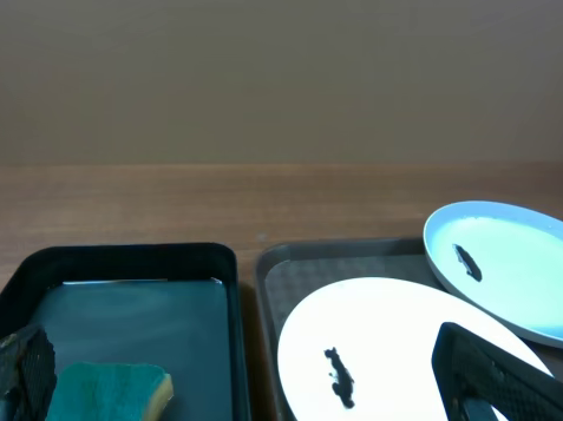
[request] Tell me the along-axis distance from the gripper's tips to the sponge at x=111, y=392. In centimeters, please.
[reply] 8.9 cm
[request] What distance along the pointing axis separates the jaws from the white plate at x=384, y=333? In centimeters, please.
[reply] 16.5 cm
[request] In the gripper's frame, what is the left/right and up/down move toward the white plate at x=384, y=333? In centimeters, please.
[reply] Right 11.5 cm, down 15.5 cm
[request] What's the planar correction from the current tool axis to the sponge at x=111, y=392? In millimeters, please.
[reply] Left 80 mm, down 130 mm
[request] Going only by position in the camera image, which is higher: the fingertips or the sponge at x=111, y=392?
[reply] The fingertips
